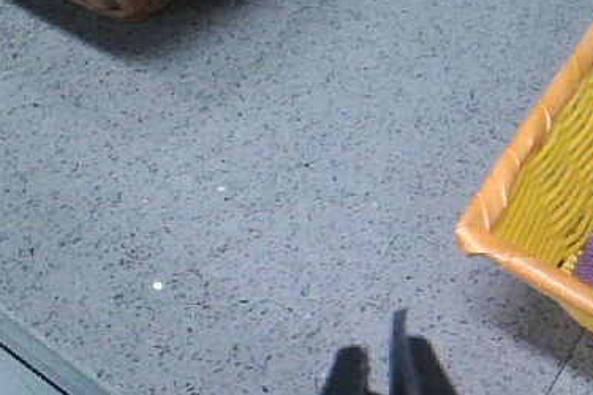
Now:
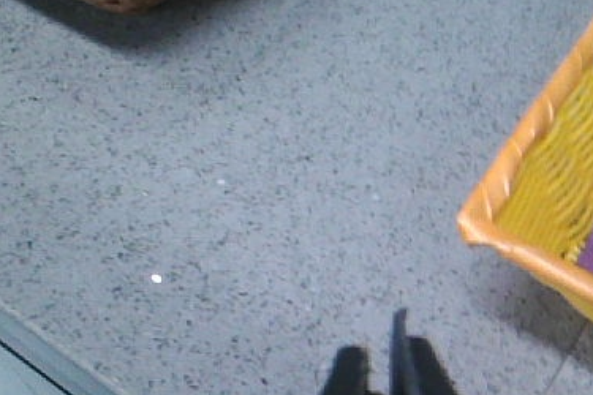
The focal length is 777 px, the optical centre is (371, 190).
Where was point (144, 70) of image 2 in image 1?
[145, 76]
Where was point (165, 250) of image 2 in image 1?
[166, 257]
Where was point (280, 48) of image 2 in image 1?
[280, 54]
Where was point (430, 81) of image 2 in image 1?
[429, 87]
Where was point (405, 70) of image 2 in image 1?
[404, 76]
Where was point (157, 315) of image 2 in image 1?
[158, 322]
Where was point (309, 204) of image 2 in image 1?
[308, 211]
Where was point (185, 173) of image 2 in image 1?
[186, 179]
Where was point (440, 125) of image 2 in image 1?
[439, 132]
